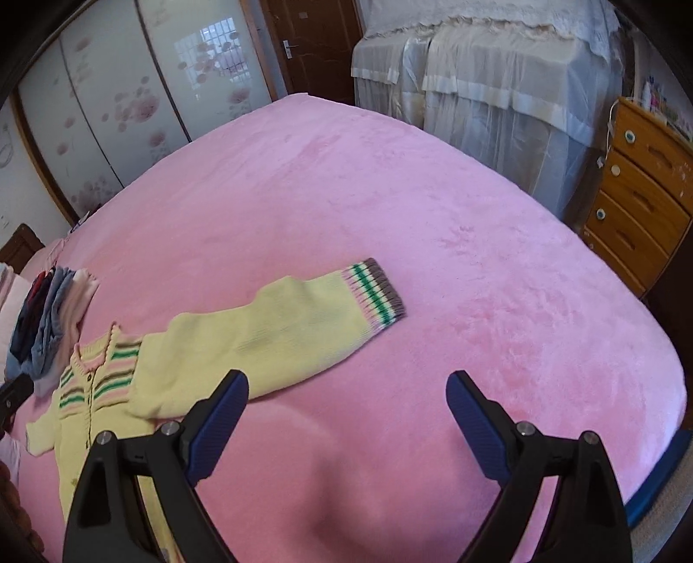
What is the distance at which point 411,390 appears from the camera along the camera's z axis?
0.592ft

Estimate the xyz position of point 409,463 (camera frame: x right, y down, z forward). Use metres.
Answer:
(0.042, 0.112, 0.150)

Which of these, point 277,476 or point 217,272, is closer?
point 277,476

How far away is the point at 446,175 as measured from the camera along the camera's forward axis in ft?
1.074

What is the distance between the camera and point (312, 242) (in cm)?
29.3

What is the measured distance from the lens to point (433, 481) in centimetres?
13.8

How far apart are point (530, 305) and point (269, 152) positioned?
585mm

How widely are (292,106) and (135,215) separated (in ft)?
2.357

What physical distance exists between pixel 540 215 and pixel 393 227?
19.3 centimetres

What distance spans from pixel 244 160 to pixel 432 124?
79.4 cm

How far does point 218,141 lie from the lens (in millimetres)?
809

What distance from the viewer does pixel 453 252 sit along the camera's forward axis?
0.245 m

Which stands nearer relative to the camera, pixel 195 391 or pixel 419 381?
pixel 419 381

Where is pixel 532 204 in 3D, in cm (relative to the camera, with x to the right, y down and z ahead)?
(24.3, -12.2, 26.8)

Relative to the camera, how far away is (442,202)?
293 mm

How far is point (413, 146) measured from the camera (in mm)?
394

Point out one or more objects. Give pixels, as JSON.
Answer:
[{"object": "wooden drawer chest", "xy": [641, 182]}]

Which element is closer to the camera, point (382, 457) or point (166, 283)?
point (382, 457)
